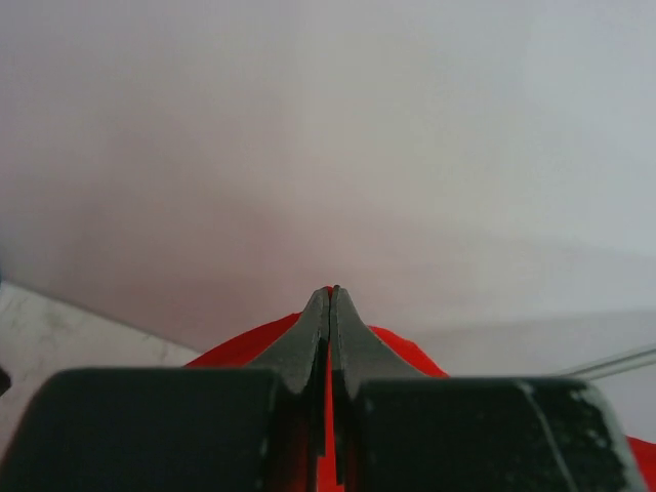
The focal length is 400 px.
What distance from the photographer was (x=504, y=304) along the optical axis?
2.076 ft

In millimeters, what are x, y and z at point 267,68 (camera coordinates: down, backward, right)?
(-144, -320, -53)

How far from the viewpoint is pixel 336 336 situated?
9.6 cm

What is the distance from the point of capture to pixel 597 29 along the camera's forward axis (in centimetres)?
30.9

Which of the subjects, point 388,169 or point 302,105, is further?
point 388,169

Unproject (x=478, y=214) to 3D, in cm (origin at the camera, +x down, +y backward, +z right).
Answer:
(-3.8, -46.9, 16.9)

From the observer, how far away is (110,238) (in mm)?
470

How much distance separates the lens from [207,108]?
34.4cm

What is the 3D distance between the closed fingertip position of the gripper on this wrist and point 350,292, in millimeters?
438

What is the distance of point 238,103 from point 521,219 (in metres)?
0.35

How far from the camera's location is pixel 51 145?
366 millimetres

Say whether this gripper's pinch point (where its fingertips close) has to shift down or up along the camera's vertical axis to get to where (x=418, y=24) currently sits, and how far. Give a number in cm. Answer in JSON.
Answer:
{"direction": "up", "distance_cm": 18.7}

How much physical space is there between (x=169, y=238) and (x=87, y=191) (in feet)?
0.33

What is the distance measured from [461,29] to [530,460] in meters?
0.34

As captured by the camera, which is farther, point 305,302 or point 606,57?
point 305,302

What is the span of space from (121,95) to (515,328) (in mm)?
670

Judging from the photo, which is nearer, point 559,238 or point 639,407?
point 559,238

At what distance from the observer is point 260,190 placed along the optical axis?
1.385ft

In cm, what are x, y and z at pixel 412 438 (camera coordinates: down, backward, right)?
(1.5, -3.0, 0.6)

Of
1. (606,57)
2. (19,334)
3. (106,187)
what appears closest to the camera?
(606,57)

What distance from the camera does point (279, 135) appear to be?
14.60 inches

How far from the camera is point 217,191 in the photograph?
42.1cm

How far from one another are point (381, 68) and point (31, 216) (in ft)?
1.33

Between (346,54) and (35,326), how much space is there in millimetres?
511

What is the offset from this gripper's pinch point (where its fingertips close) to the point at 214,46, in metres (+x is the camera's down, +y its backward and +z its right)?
(-0.172, -0.155, -0.089)

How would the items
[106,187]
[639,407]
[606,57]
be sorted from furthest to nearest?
[639,407] > [106,187] > [606,57]

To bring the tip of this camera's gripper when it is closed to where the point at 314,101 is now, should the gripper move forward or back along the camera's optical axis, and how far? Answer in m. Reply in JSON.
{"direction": "forward", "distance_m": 0.196}
